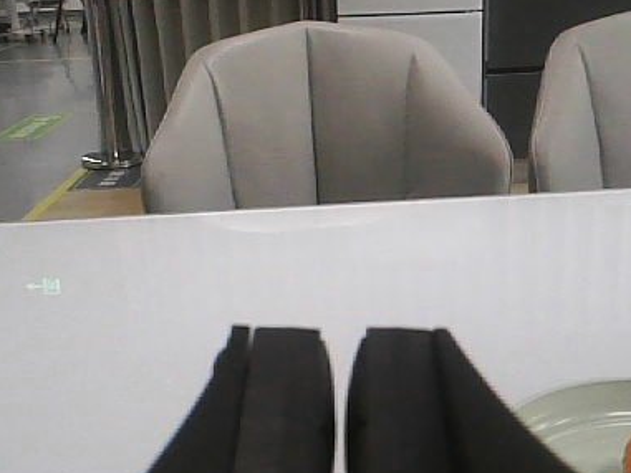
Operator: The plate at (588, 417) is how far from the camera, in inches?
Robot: Approximately 17.8 in.
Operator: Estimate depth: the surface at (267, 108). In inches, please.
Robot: Approximately 45.1 in.
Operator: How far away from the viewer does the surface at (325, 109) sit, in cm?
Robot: Approximately 116.9 cm.
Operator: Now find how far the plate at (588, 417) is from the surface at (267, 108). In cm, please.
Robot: Approximately 78.1 cm.
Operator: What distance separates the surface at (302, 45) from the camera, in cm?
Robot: Approximately 118.3 cm.
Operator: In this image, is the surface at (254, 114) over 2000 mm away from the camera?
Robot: No.
